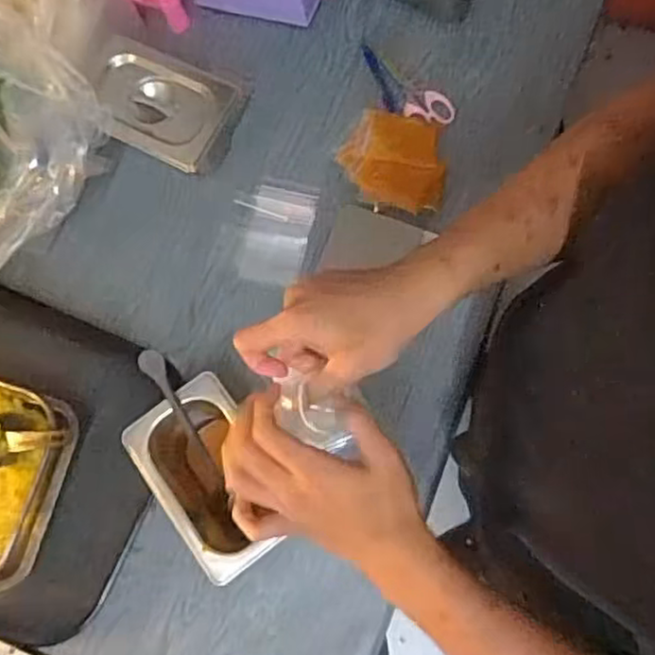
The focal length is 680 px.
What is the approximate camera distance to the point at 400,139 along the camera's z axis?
802mm

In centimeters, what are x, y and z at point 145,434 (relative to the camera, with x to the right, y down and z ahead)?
(-18.1, 10.6, 67.7)

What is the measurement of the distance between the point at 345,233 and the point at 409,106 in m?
0.183

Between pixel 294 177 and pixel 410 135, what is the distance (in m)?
0.149

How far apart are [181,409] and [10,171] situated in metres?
0.304

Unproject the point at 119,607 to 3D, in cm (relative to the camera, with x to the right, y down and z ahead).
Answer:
(-22.1, 29.7, 72.6)

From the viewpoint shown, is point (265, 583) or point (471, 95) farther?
point (471, 95)

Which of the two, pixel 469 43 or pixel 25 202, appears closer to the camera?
pixel 25 202

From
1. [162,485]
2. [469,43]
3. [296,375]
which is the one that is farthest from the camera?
[469,43]

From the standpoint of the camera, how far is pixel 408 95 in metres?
0.837

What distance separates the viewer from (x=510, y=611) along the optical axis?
425 millimetres

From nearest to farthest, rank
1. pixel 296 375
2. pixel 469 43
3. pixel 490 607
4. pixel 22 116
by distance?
pixel 490 607, pixel 296 375, pixel 22 116, pixel 469 43

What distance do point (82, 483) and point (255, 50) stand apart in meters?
0.569

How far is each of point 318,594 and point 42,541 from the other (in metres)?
0.299

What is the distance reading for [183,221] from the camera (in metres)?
0.820

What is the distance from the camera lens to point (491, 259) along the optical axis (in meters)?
0.450

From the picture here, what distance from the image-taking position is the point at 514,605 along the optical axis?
426 millimetres

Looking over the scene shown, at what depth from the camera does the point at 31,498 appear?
0.723 meters

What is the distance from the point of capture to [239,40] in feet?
2.877

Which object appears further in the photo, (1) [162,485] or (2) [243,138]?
(2) [243,138]

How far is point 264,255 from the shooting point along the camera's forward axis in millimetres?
809

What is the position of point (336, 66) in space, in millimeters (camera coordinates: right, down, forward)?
(11, -325, 841)

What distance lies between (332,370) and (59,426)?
16.46 inches
